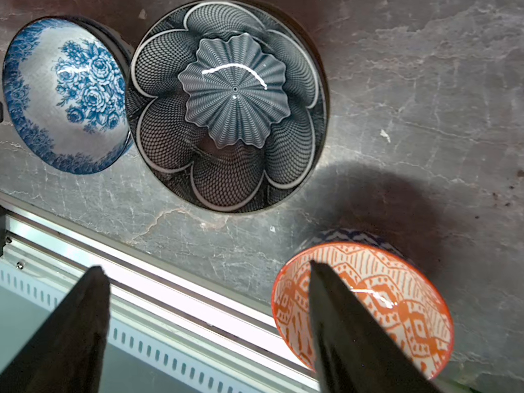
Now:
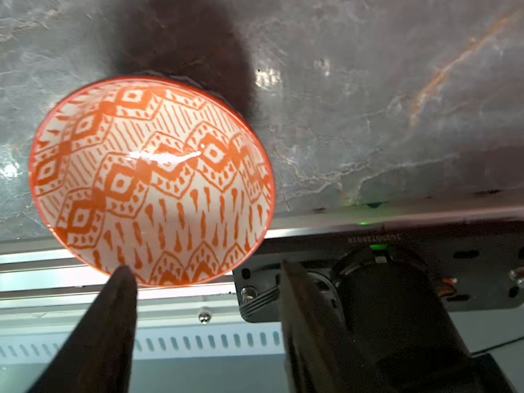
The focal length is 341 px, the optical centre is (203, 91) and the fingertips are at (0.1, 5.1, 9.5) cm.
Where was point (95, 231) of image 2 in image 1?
[288, 313]
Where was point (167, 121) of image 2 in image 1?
[358, 261]
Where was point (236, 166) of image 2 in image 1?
[401, 319]
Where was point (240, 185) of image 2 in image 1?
[401, 334]
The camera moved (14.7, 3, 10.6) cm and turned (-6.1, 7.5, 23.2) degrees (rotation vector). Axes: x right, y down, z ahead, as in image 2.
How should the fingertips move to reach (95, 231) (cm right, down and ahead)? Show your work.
Same point in image 1: (288, 313)
Lens distortion: small
With the camera's turn undone = (288, 313) rotated by (6.1, -7.5, -23.2) degrees = (306, 221)
Parallax in x = 306 − 95 = 211 px
Pixels from centre = 306 − 203 = 103 px
Depth = (focal length × move right − pixels from centre × move ahead) / parallax = (341 × 14.7 − 103 × 10.6) / 211 = (5012.7 − 1091.8) / 211 = 3920.9 / 211 = 18.6 cm
Right of the camera ≈ -5.9 cm
Down from the camera ≈ 7.1 cm
From the fingertips = (right, down, depth) − fingertips = (-5.9, 7.1, 18.6) − (0.1, 5.1, 9.5) = (-6.0, 2.0, 9.1) cm
Would closing now pinch that exact spot? no
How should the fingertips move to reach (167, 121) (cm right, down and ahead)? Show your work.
Same point in image 1: (358, 261)
Lens distortion: small
With the camera's turn undone = (358, 261) rotated by (6.1, -7.5, -23.2) degrees = (345, 152)
Parallax in x = 345 − 167 = 178 px
Pixels from centre = 345 − 203 = 142 px
Depth = (focal length × move right − pixels from centre × move ahead) / parallax = (341 × 14.7 − 142 × 10.6) / 178 = (5012.7 − 1505.2) / 178 = 3507.5 / 178 = 19.7 cm
Right of the camera = (x − centre x) × depth / focal length = (167 − 203) × 19.7 / 341 = -2.1 cm
Down from the camera = (y − centre y) × depth / focal length = (121 − 91) × 19.7 / 341 = 1.7 cm
From the fingertips = (right, down, depth) − fingertips = (-2.1, 1.7, 19.7) − (0.1, 5.1, 9.5) = (-2.2, -3.4, 10.2) cm
Would closing now pinch that exact spot? no
